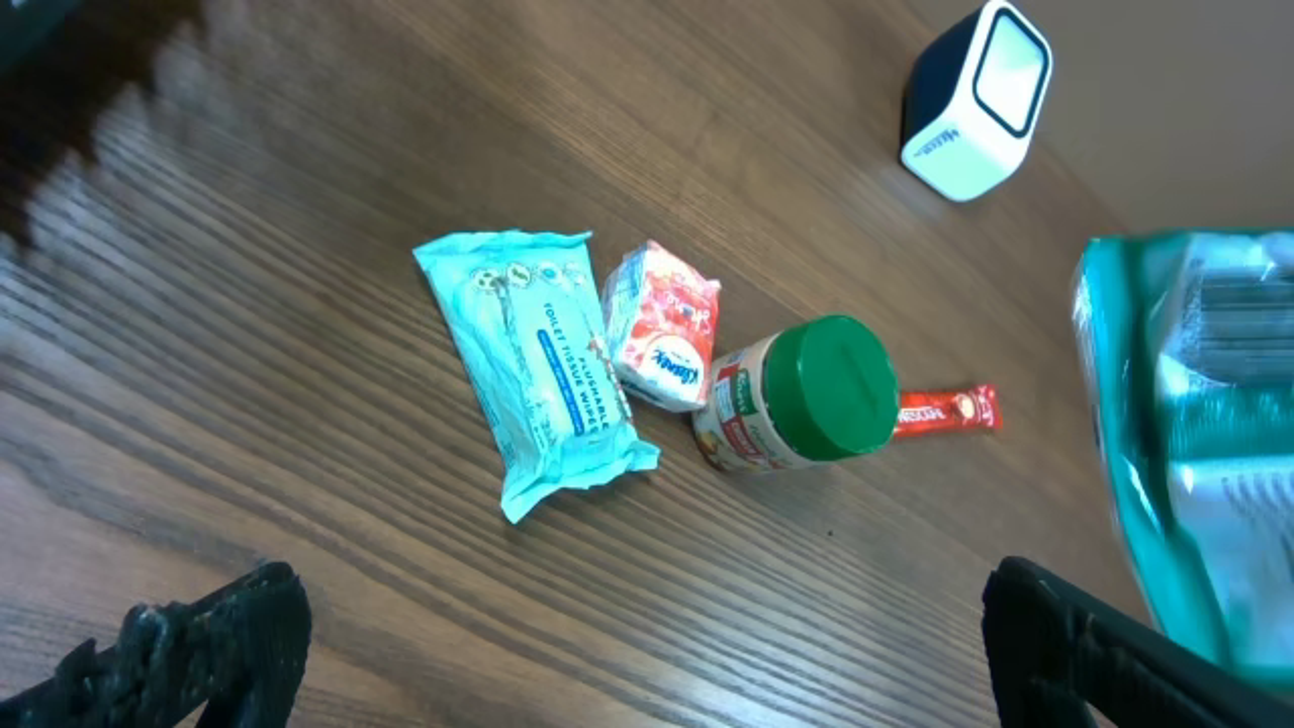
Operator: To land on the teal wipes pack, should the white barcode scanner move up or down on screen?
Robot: Down.
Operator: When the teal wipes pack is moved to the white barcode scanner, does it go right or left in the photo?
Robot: Right.
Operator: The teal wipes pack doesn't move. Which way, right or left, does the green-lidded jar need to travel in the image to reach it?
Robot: Left.
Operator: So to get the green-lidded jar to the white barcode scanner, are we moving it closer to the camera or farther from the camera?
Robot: Farther.
